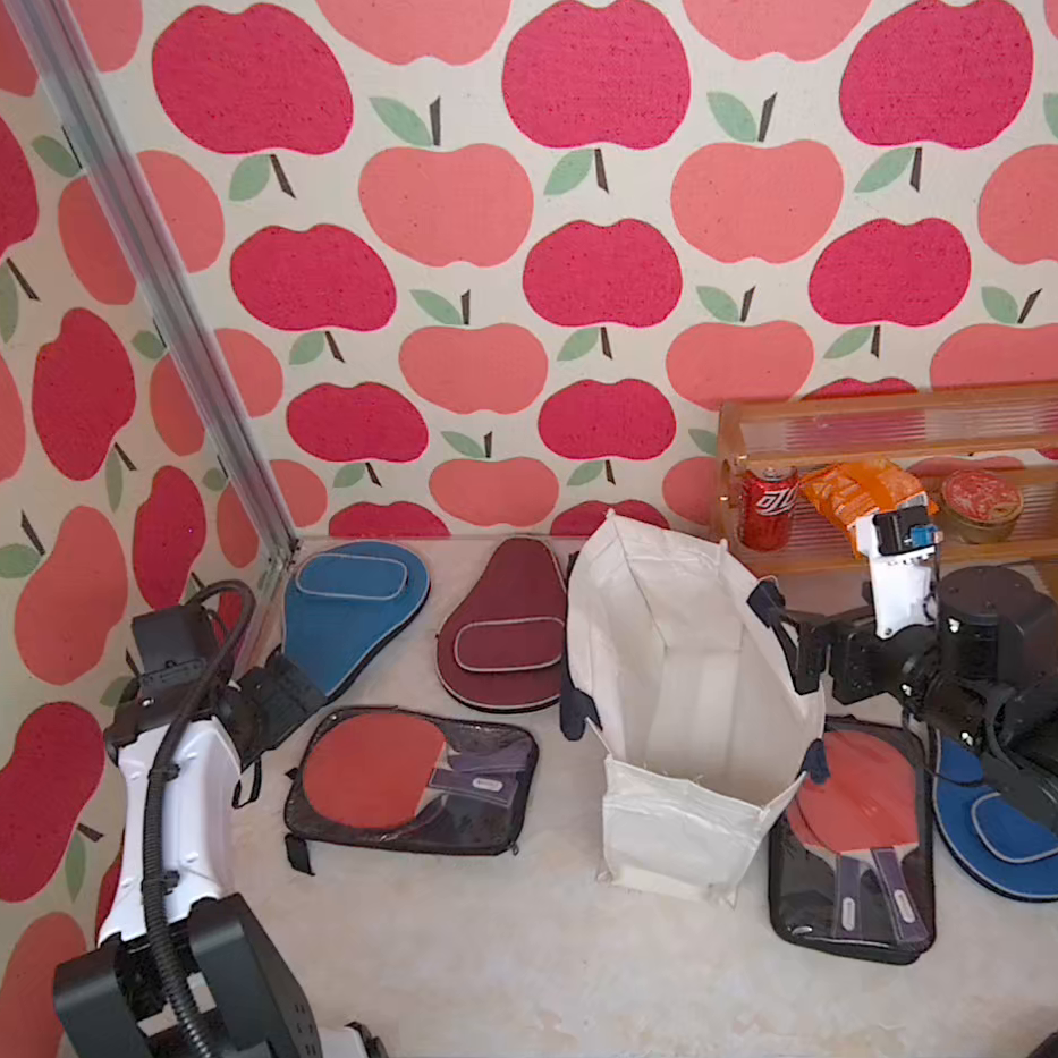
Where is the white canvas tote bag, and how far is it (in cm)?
(669, 677), 106.3 cm
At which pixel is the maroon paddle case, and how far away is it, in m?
(506, 627), 1.067 m
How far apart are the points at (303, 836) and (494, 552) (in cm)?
45.2
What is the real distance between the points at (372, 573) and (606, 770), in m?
0.57
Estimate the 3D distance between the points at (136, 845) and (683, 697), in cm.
66.3
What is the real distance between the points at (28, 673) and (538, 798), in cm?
51.5
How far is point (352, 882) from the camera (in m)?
0.92
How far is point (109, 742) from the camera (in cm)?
56.0
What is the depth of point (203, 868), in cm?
46.4
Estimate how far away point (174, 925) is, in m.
0.43
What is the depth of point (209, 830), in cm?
50.0
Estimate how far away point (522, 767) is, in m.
0.96
